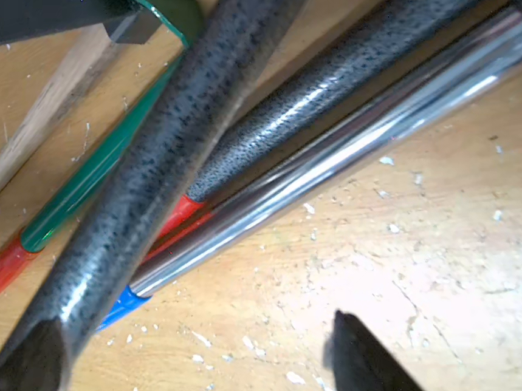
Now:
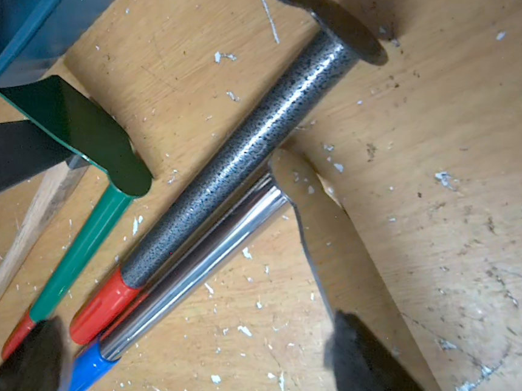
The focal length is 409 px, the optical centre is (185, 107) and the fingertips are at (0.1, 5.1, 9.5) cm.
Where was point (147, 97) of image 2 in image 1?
out of view
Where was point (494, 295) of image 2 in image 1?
out of view
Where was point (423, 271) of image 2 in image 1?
out of view
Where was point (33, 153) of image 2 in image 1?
out of view
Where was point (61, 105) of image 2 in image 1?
out of view
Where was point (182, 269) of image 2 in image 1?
[280, 178]
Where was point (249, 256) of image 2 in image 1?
[389, 161]
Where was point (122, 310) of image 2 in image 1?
[169, 234]
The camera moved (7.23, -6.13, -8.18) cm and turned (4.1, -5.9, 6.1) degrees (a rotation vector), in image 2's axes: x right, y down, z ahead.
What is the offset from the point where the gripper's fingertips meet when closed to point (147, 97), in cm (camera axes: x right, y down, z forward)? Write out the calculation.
In image 1: out of view, so can't triangulate
Depth by eye ~ 30.0 cm
Right of the camera = (x - centre x) * depth / focal length = (147 - 185) * 30.0 / 409 = -2.8 cm
Down from the camera = (y - centre y) * depth / focal length = (97 - 107) * 30.0 / 409 = -0.7 cm
From the fingertips = (right, down, depth) - fingertips = (-2.8, -0.7, 30.0) - (0.1, 5.1, 9.5) = (-2.9, -5.8, 20.5) cm
Between the fingers? no
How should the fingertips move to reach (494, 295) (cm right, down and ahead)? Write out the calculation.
In image 1: out of view, so can't triangulate
Depth by eye ~ 16.9 cm
Right of the camera ~ 12.8 cm
Down from the camera ~ 7.3 cm
From the fingertips = (right, down, depth) - fingertips = (12.8, 7.3, 16.9) - (0.1, 5.1, 9.5) = (12.7, 2.2, 7.4) cm
Between the fingers? no
